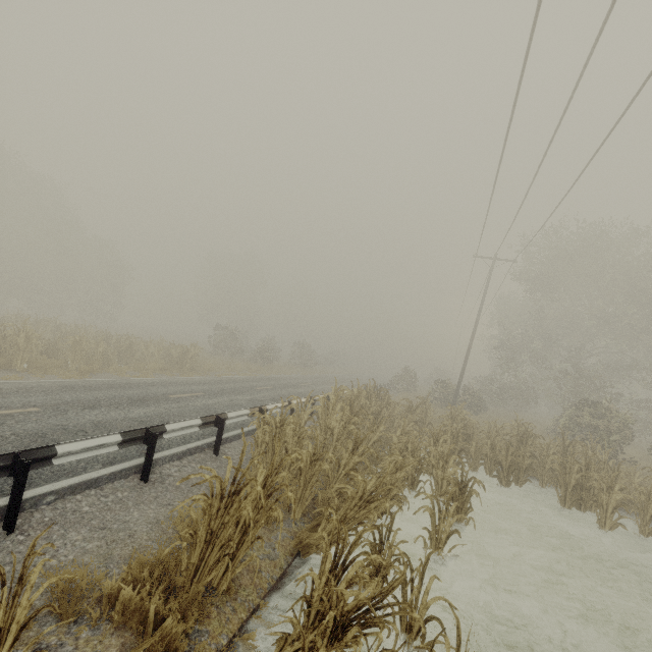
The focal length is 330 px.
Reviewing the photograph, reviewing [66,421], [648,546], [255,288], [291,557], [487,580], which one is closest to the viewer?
[291,557]

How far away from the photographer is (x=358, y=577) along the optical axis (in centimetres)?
370

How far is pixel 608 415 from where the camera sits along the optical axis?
49.8ft

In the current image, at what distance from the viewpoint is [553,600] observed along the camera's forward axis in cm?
607

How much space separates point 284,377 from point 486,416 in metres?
15.3

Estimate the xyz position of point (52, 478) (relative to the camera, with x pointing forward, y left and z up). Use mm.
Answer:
(5191, 4356, -2425)

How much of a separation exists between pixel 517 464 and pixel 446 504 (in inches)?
253

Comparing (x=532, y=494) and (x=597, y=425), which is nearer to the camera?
(x=532, y=494)

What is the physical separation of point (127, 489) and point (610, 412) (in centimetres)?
1895

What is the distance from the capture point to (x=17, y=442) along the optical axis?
19.7ft

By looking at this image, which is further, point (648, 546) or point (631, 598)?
point (648, 546)

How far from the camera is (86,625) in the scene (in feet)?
9.97

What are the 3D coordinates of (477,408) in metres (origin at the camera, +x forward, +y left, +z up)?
(24.39, -11.32, -6.14)

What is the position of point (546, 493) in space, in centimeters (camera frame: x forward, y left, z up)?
(1085, -734, -558)

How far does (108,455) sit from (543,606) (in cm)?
851

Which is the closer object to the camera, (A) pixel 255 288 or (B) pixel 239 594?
(B) pixel 239 594

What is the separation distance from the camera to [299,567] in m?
4.89

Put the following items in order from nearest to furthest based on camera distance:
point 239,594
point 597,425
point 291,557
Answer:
1. point 239,594
2. point 291,557
3. point 597,425

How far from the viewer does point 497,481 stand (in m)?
11.4

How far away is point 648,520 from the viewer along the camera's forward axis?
27.7 feet

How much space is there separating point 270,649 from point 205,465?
13.3 ft
